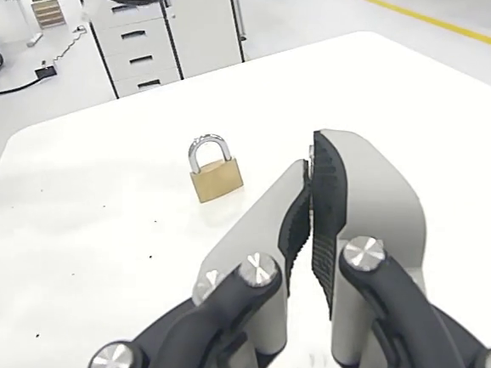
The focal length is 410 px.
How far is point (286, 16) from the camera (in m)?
3.77
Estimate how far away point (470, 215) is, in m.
0.32
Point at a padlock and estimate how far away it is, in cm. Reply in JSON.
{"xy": [211, 179], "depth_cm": 37.9}
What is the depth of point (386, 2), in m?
3.71
